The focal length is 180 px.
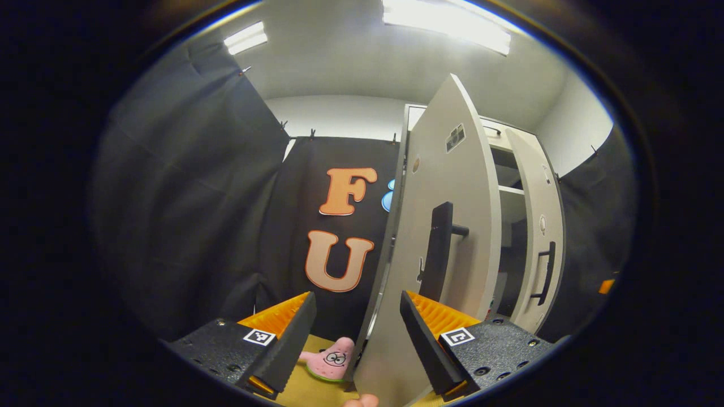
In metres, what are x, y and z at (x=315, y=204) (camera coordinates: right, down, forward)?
(-0.226, -0.007, 0.870)

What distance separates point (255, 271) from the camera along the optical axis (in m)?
0.720

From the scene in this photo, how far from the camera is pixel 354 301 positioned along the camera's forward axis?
72.0 centimetres

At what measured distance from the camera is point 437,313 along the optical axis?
0.097 metres

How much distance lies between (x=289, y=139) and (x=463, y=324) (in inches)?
50.31

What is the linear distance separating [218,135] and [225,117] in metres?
0.102

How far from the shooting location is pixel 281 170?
958 millimetres

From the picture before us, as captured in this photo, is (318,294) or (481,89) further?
(481,89)

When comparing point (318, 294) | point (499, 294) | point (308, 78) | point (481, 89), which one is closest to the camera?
point (499, 294)

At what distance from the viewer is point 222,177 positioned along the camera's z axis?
0.562m

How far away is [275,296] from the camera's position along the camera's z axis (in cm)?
71.1

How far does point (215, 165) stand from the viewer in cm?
51.5

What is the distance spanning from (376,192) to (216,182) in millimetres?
712

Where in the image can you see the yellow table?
(305, 384)

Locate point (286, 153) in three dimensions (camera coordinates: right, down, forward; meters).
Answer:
(-0.474, -0.379, 1.034)

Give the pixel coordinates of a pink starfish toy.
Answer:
[328, 359]

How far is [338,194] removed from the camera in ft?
2.859

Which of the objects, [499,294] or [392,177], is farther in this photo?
[392,177]

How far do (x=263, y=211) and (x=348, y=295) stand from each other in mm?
618
